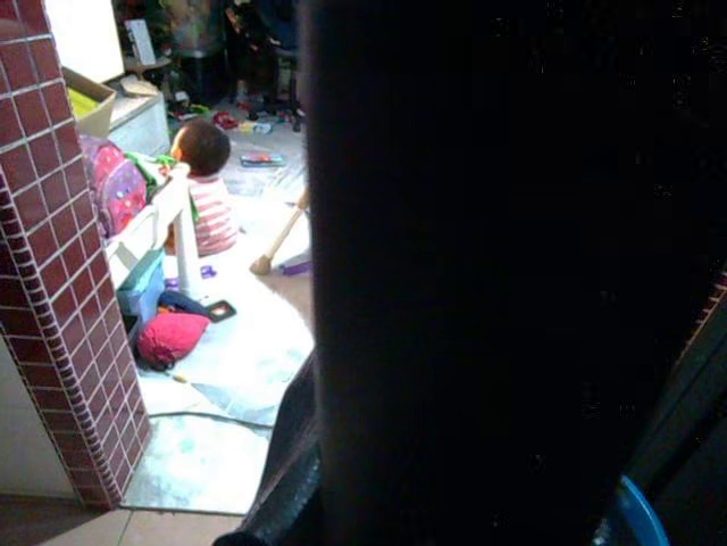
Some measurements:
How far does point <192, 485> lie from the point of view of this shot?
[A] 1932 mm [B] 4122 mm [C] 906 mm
C
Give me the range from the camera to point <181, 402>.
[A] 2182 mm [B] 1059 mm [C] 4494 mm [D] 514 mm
B
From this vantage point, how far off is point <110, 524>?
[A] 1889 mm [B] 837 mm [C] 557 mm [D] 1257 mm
B
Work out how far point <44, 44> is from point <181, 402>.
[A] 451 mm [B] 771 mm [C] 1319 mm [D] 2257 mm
B
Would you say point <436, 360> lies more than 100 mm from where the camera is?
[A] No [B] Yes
A
